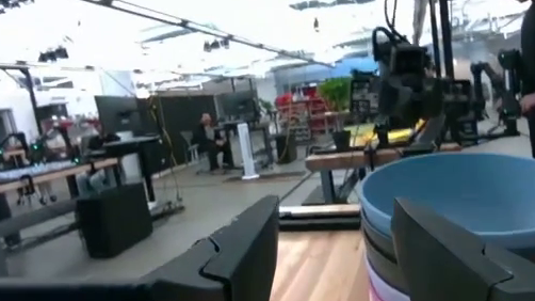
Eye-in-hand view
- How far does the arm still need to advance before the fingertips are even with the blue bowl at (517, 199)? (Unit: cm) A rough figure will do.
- Something like 16 cm.
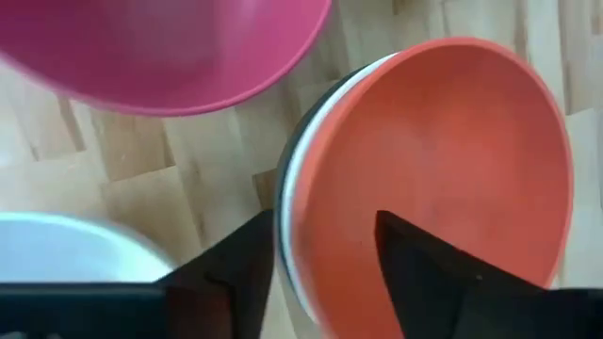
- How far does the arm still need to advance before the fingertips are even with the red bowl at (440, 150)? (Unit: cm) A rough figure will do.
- Something like 13 cm.
